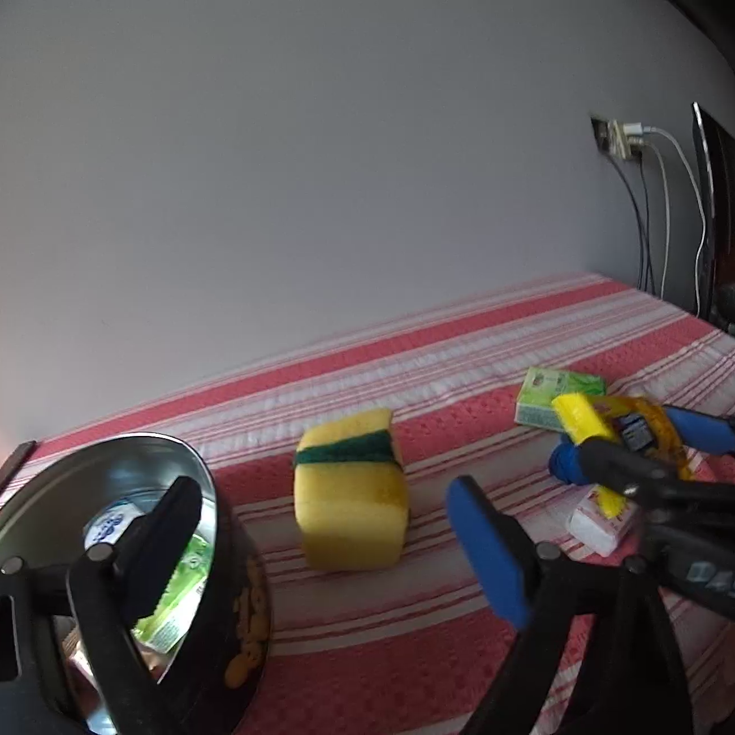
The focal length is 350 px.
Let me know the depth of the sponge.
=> 0.129 m.
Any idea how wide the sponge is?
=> About 0.046 m, judging by the image.
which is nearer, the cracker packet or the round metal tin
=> The nearer one is the cracker packet.
